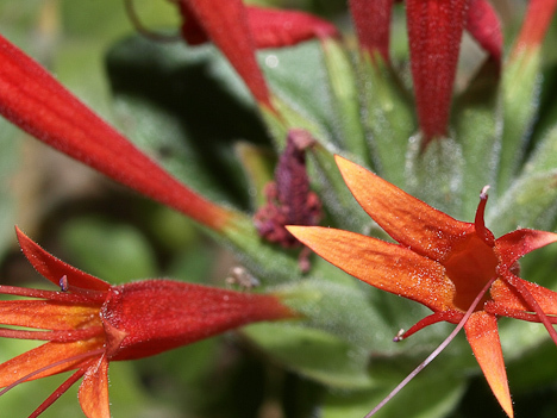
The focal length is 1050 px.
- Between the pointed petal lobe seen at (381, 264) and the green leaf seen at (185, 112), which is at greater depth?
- The green leaf sits farther back.
